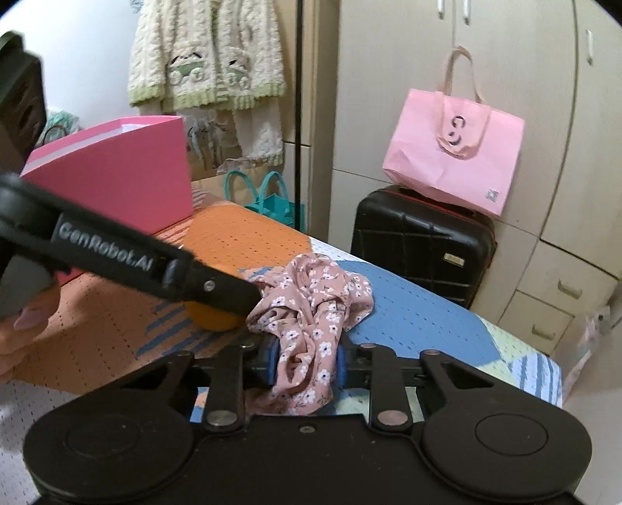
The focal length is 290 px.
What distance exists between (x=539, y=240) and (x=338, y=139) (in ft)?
2.240

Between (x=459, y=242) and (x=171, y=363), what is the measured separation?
24.49 inches

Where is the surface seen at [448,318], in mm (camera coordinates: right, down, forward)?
(100, 34, 186)

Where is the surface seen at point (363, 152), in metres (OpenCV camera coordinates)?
(0.175, -0.358, 0.823)

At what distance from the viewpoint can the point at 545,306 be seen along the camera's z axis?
67.2cm

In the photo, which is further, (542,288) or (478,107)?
(542,288)

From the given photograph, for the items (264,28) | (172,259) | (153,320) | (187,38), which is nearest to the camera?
(172,259)

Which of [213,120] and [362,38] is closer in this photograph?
[362,38]

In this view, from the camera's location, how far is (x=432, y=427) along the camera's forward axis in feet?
0.164

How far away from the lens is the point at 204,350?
0.158 m

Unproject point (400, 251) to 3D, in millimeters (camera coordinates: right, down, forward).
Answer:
(222, -43, 662)

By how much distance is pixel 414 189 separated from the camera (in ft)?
2.179

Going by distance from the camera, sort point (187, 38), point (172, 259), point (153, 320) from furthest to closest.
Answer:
point (187, 38)
point (153, 320)
point (172, 259)

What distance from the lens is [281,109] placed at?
1030 mm

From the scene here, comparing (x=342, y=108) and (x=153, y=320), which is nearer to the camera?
(x=153, y=320)

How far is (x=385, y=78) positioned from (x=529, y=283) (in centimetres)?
73.2

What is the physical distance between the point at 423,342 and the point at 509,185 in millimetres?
543

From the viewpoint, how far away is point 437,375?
0.073 m

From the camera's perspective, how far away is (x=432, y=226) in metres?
0.598

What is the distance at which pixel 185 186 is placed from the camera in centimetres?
26.9

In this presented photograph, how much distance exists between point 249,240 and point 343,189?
73.7 cm

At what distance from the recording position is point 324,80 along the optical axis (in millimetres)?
918

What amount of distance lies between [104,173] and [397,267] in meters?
0.635
